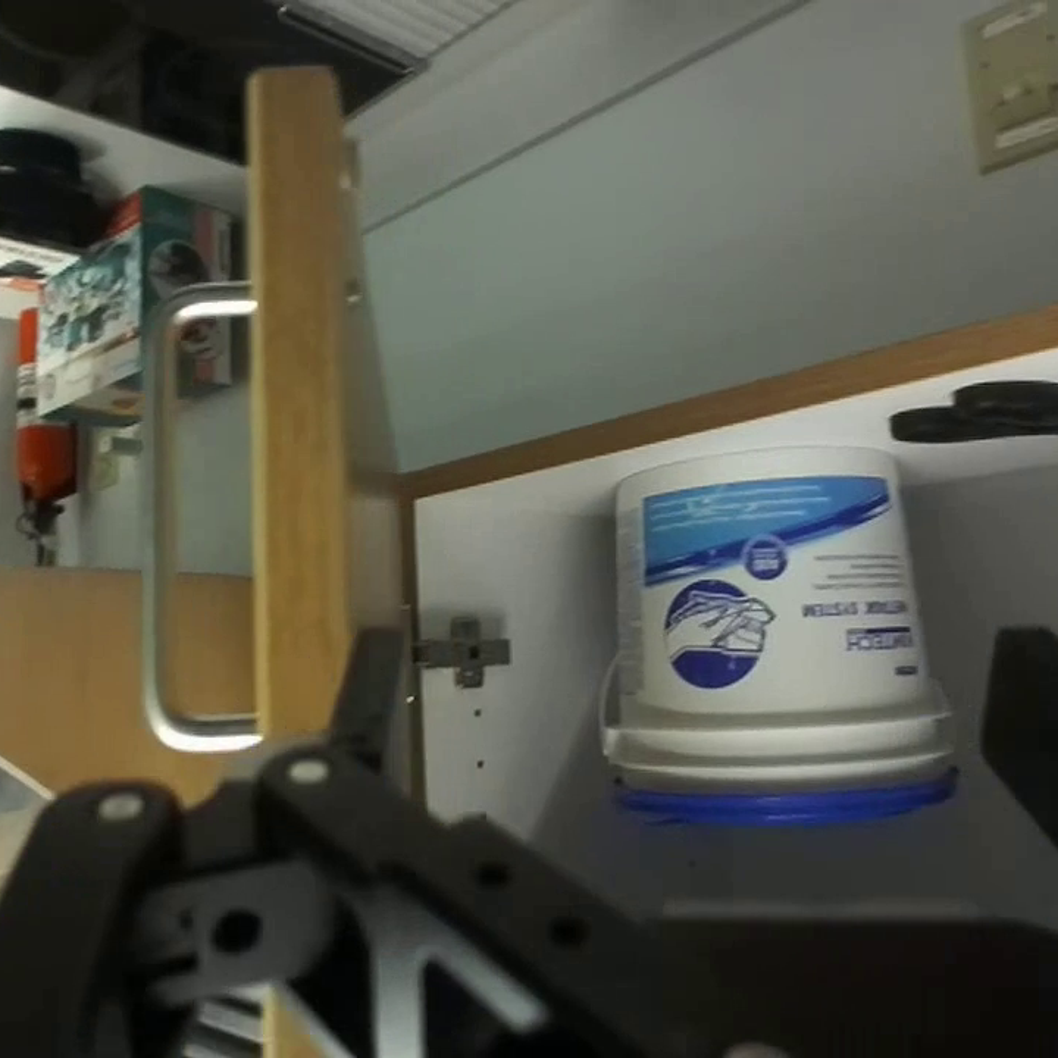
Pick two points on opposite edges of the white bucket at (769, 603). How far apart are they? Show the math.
Physical size: about 16.2 cm
Edges: (617, 651), (921, 621)
Size in pixels = sqrt((921 - 617)^2 + (651 - 621)^2) = 305 px
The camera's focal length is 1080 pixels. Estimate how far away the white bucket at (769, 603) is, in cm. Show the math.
Distance = focal length * physical size / size in pixels = 1080 * 16.2 / 305 = 57.4 cm
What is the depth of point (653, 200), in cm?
96.2
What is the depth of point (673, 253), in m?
0.944
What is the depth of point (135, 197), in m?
1.374
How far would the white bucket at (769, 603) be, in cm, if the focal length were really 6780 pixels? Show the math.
Distance = focal length * physical size / size in pixels = 6780 * 16.2 / 305 = 360.1 cm
